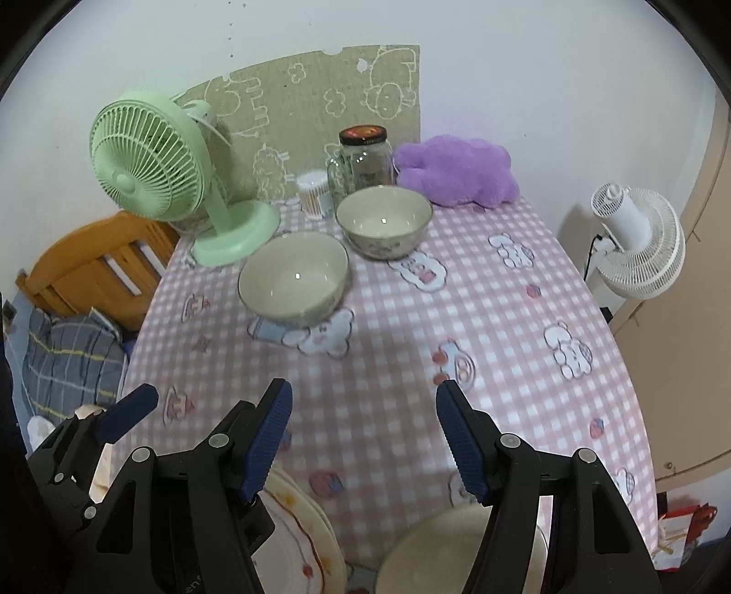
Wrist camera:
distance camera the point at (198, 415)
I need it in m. 0.272
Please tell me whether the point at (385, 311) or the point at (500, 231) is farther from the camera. point at (500, 231)
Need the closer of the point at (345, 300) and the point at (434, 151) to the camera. point at (345, 300)
